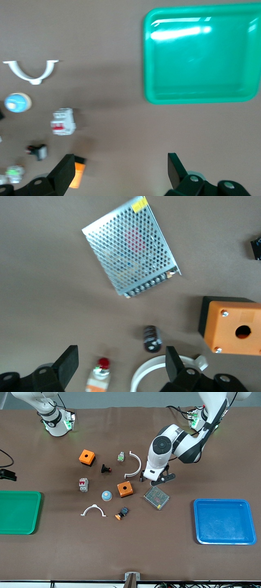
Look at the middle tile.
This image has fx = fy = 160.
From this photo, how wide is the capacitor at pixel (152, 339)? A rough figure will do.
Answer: About 3 cm across.
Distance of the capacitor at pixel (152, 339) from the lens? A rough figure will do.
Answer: About 25 cm.
